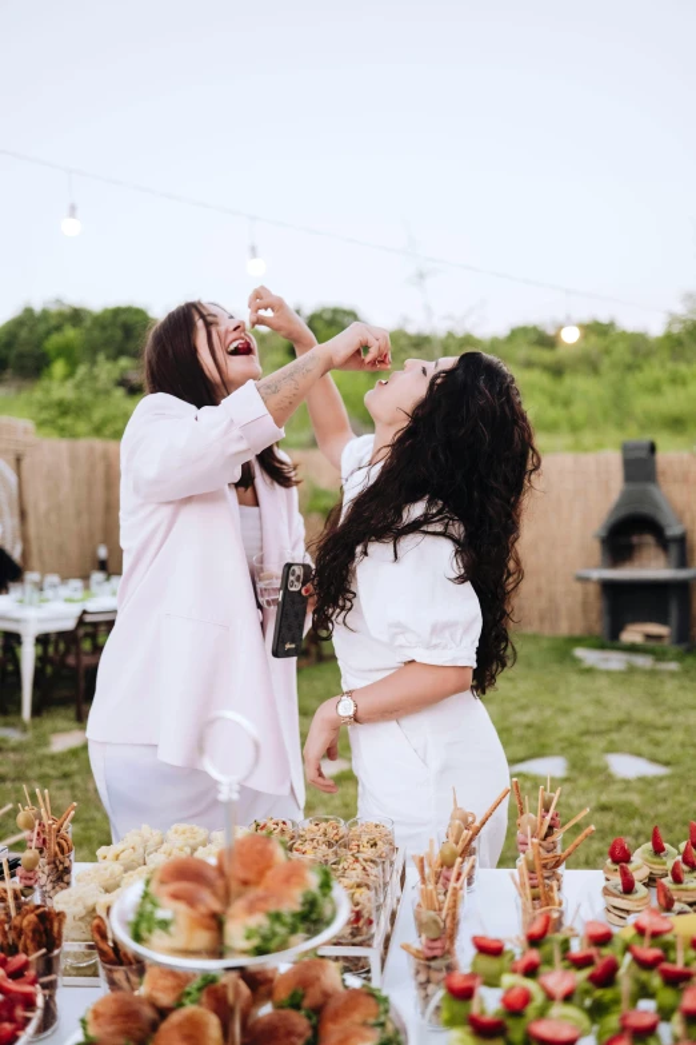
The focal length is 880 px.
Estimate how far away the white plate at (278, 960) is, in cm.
88.2
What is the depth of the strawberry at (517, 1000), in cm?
102.0
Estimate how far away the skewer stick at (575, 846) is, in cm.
146.5
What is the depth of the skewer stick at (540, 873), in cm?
134.0
